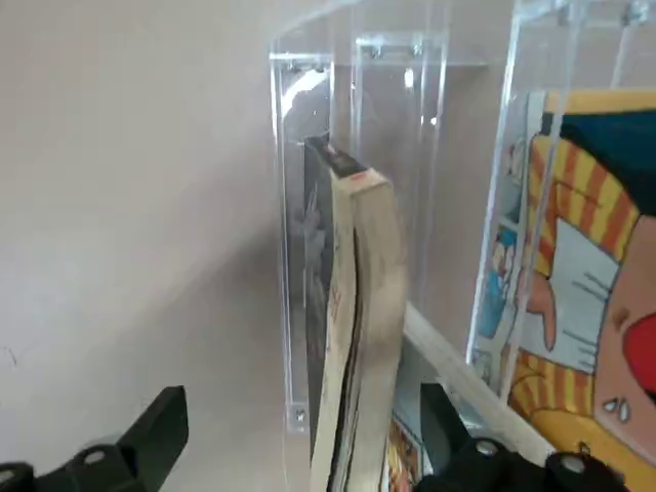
Give the two-axis move, ignoring depth, that centers the gripper on the long three-layer storage rack at (292, 205). Use cm. Round it. Answer: left 2 cm, up 7 cm
For the next grasp on the brightly coloured book at (584, 257), shift left or shift right? Answer: right
Report the distance the long three-layer storage rack at (292, 205) lies ahead of the fingertips along the gripper's heading. Use cm. Round it. Answer: 18 cm
